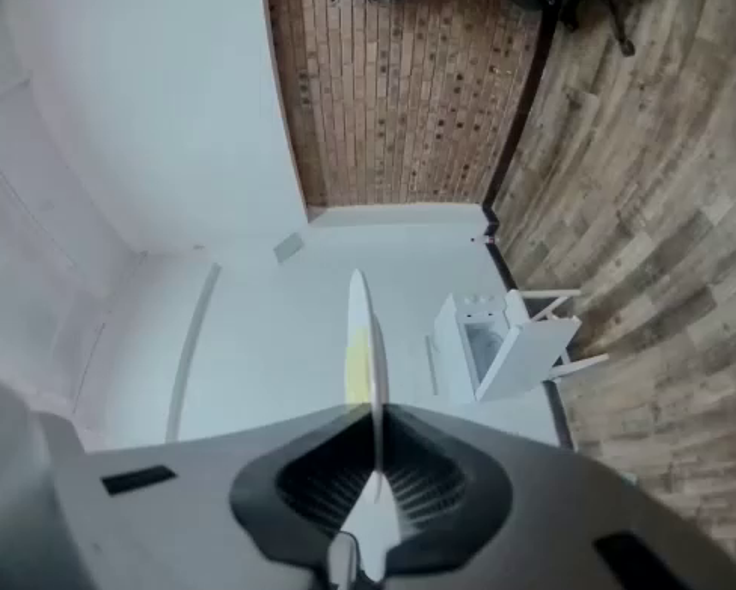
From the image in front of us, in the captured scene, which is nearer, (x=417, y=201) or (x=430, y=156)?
(x=430, y=156)

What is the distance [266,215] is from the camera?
1358mm

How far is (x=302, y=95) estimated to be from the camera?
3.067 ft

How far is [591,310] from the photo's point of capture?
0.79 meters

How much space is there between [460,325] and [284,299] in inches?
39.55

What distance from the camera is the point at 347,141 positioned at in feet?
3.82

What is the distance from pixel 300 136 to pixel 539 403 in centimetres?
198.7

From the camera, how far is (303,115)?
102.3 centimetres

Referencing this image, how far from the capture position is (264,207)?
131.3cm

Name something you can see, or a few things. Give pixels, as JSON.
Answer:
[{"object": "plate", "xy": [361, 338]}]

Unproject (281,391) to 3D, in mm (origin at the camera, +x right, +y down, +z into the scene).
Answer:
(-435, 483, 1063)

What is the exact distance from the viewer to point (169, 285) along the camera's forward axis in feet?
4.37

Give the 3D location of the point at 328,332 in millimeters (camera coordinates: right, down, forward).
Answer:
(-218, 206, 1225)

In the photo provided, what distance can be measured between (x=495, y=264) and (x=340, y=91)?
1.44 m

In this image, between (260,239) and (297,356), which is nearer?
(297,356)

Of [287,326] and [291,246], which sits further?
[291,246]

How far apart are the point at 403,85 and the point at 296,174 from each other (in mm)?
762

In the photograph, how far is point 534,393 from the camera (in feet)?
3.28
